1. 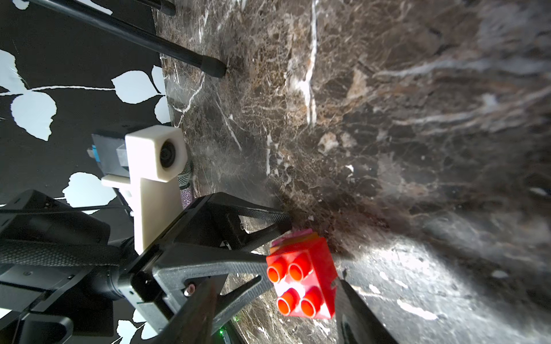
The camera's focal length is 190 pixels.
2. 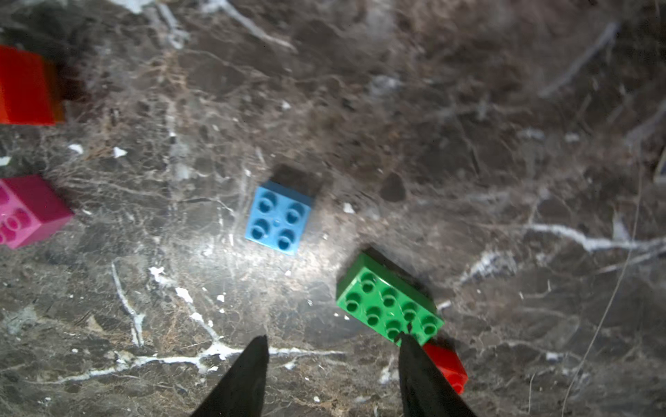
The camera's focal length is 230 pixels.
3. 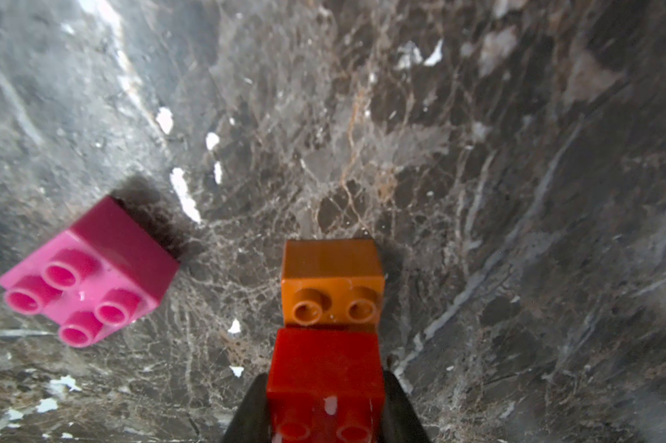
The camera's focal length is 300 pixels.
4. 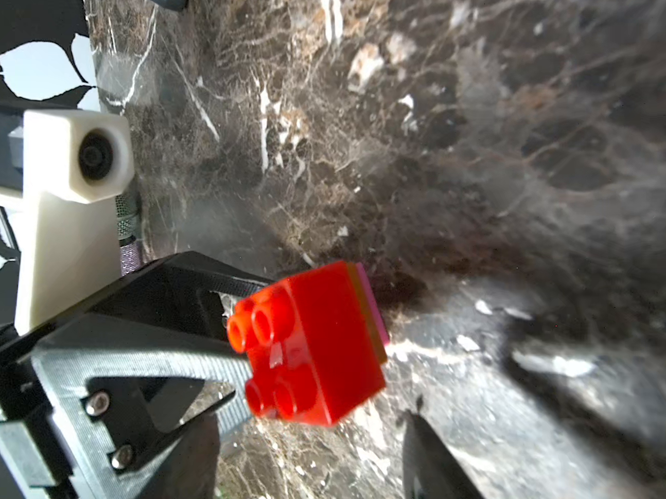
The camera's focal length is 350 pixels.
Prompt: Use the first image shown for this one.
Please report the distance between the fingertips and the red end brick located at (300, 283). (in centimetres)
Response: 1.9

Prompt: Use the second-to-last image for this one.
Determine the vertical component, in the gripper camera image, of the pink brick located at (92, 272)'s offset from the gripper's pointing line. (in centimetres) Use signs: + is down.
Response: -3.7

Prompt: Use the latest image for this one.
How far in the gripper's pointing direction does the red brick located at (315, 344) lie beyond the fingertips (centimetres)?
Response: 0.9

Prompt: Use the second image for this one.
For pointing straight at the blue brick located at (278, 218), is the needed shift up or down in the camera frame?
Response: up

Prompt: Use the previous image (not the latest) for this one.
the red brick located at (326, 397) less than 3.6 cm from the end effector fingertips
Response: Yes.

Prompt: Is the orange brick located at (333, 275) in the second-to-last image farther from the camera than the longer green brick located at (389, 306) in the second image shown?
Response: No.

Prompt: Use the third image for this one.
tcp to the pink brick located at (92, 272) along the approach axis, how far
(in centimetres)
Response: 0.6

